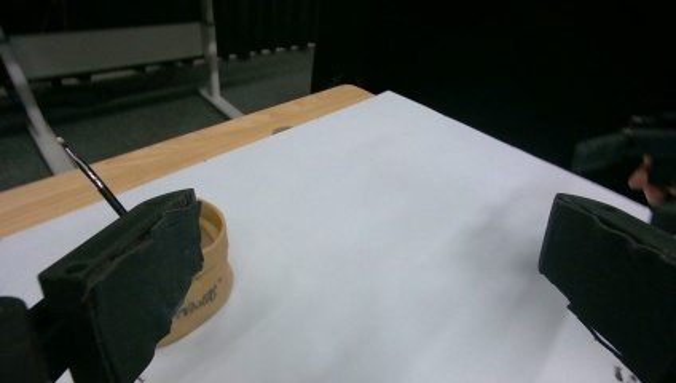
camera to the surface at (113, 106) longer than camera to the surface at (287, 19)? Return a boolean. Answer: false
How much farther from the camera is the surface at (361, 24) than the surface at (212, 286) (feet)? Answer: roughly 3.9 feet
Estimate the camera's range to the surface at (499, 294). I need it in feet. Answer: roughly 1.1 feet
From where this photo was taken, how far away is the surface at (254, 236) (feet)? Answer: roughly 1.1 feet
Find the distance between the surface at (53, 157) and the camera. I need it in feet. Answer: roughly 4.1 feet
